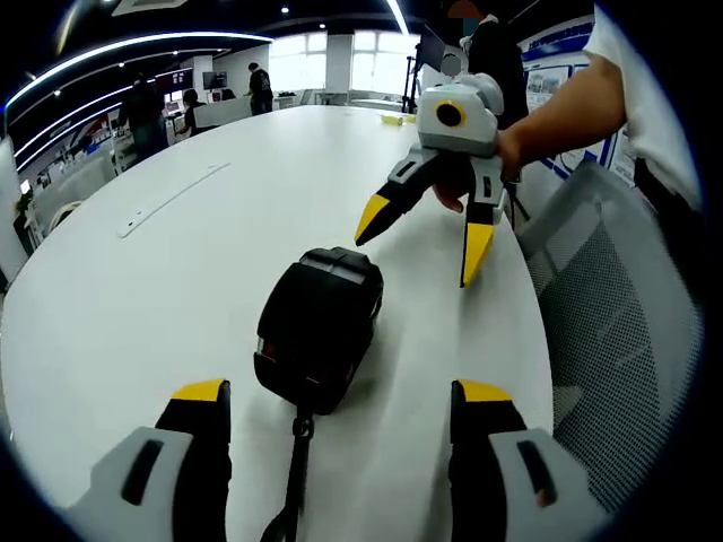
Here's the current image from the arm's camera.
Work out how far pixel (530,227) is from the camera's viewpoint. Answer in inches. Looks like 11.6 inches.
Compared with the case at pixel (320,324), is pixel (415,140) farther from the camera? yes
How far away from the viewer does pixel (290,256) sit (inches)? Close to 9.1 inches.
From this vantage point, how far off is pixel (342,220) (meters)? Somewhere near 0.282 meters.
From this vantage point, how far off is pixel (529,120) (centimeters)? I'd say 19.4 centimeters.
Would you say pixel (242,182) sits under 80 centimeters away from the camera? yes
